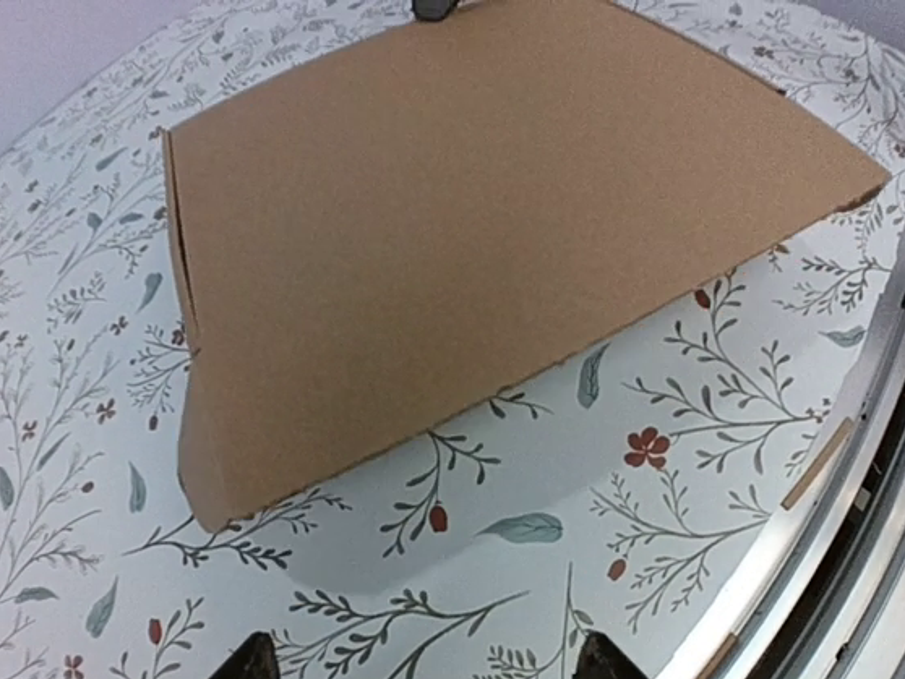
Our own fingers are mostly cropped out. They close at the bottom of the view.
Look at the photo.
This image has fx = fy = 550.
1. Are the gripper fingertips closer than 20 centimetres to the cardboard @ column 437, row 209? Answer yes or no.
yes
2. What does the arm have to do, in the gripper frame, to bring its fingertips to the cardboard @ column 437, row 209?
right: 0.3 centimetres, then up: 6.3 centimetres, then forward: 12.8 centimetres
